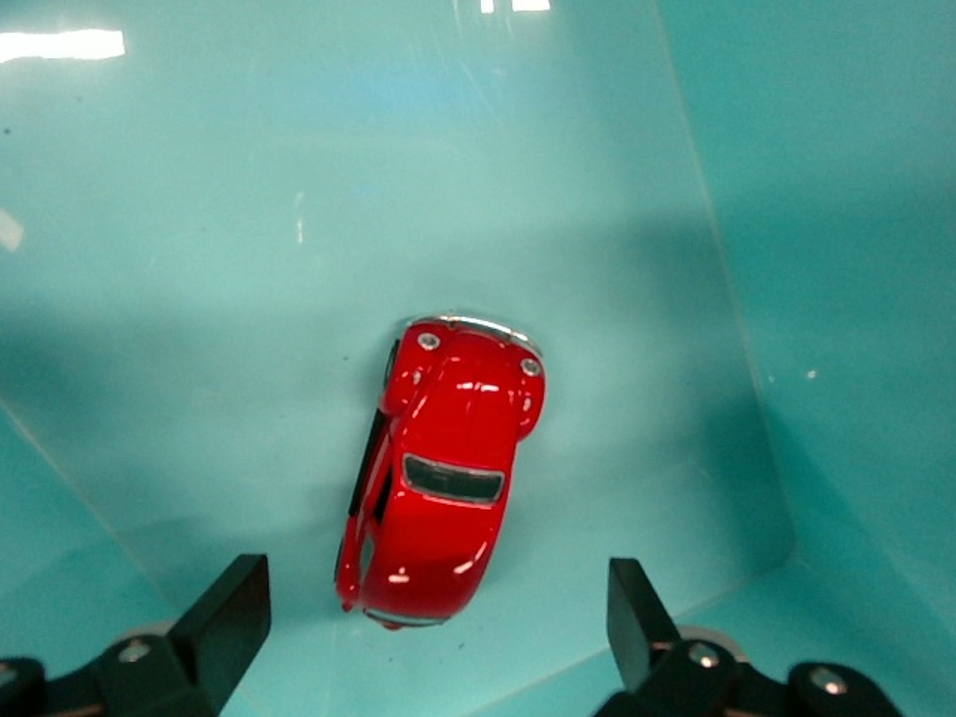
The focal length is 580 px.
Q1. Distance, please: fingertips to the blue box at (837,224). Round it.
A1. Around 14cm to the blue box at (837,224).

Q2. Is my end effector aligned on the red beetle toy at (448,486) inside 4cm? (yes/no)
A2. yes

